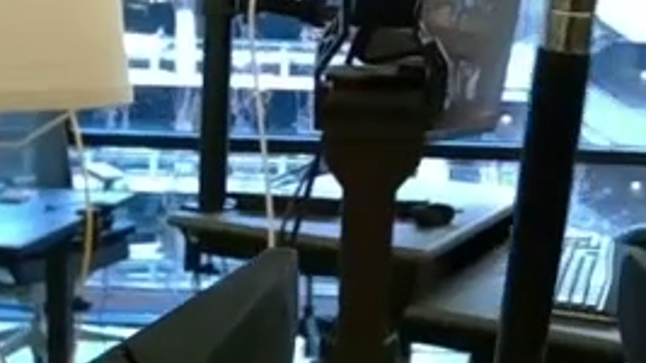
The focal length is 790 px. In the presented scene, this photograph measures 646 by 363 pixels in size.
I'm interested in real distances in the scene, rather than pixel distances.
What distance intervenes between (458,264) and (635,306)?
1.16 m

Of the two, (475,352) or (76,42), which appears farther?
(475,352)

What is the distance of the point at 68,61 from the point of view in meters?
0.54

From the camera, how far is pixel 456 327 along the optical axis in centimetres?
105.2

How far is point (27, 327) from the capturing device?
3082mm

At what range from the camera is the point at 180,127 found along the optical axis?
3483mm

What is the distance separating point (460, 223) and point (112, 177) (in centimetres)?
257.0

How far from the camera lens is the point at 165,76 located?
3458 millimetres

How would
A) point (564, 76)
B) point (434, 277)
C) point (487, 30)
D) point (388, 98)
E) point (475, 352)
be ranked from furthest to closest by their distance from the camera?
1. point (487, 30)
2. point (434, 277)
3. point (475, 352)
4. point (388, 98)
5. point (564, 76)

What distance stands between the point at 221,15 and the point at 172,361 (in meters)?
1.26

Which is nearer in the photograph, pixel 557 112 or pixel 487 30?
pixel 557 112

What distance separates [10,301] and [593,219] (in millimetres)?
2415

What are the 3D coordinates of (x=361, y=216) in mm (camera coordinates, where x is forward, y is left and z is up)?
(586, -30, -26)

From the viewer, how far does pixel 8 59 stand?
51.1 cm

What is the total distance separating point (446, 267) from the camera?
1184mm

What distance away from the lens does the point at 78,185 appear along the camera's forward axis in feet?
11.21

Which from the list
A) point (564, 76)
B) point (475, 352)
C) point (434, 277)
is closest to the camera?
point (564, 76)

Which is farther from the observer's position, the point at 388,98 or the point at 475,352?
the point at 475,352

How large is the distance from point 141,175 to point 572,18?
3552 mm

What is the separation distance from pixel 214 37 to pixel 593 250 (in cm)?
73.3

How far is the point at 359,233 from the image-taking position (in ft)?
1.95

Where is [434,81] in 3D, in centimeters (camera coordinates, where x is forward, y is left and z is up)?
(54.9, -7.9, 7.1)

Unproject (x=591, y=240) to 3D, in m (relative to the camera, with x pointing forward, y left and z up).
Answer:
(1.400, -0.491, -0.108)
